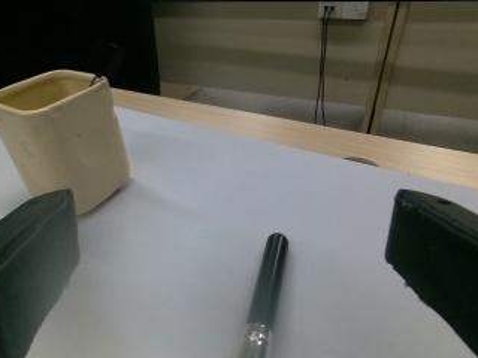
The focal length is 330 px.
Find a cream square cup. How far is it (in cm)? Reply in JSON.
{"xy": [53, 114], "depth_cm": 23.9}
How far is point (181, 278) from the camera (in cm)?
23.6
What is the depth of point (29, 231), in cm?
6.6
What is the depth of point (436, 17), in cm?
106.4
